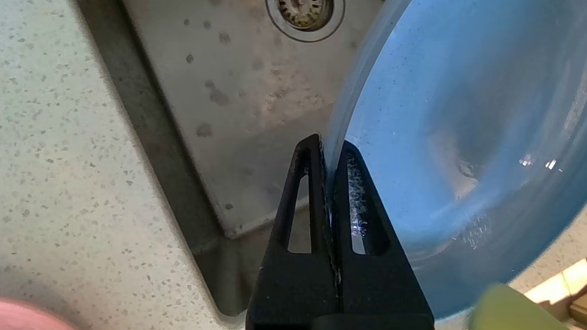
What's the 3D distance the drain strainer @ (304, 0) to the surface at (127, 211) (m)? 0.40 m
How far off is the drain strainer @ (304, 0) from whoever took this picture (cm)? 52 cm
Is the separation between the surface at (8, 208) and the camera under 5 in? no
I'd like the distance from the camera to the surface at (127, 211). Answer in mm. 257 mm
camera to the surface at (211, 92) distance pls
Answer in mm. 478 mm
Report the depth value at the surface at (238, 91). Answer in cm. 49 cm
